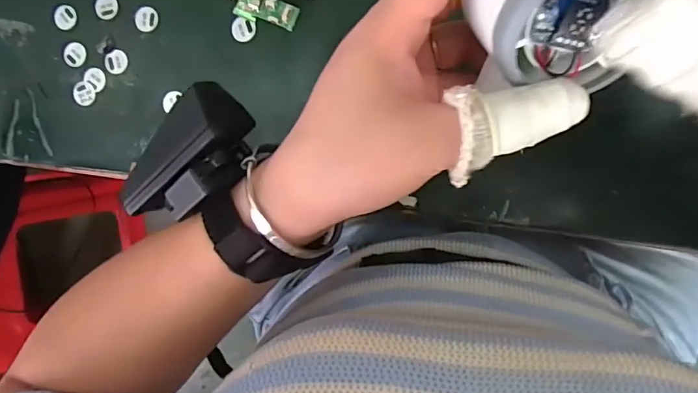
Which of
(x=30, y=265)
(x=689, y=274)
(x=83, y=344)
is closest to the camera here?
(x=83, y=344)

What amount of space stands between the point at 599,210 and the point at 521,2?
0.21 meters

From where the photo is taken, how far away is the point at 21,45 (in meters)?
0.35

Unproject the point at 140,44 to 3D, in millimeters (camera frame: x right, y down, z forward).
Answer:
(-149, -109, 341)

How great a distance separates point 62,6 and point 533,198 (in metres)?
0.37

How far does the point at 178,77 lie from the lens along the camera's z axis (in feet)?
1.09

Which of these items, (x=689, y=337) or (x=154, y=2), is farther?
(x=689, y=337)

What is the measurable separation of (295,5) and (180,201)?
0.16m

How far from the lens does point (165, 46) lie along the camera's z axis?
0.34 metres

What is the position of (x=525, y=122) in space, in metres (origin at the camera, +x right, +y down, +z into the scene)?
(0.065, -0.027, 0.170)

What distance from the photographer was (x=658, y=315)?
42.3cm

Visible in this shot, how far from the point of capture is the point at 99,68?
348 mm

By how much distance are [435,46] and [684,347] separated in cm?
40.0

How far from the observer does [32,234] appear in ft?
3.48

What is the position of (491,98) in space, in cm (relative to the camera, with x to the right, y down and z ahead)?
(5.2, -3.6, 17.1)

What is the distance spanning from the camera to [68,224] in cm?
109.8

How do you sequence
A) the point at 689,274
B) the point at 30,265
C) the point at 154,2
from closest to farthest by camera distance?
1. the point at 154,2
2. the point at 689,274
3. the point at 30,265

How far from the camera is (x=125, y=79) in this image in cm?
34.3

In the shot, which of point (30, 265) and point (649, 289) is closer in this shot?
point (649, 289)

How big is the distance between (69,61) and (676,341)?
56.1cm

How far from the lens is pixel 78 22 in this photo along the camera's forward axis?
0.35 meters

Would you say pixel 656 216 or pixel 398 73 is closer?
pixel 398 73

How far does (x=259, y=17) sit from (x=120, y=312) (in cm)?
19.9
